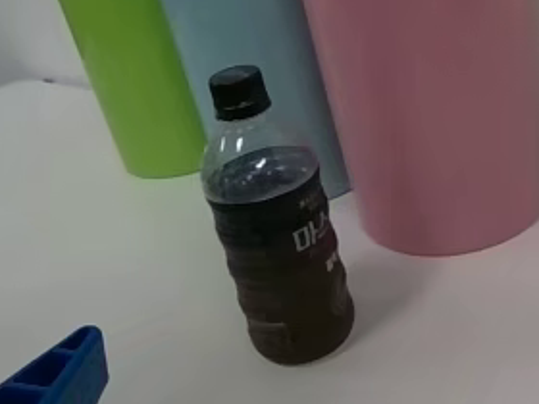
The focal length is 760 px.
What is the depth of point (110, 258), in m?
0.63
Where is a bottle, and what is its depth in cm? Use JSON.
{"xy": [268, 204], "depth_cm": 41.7}
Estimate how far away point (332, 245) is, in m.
0.46
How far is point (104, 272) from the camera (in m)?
0.61
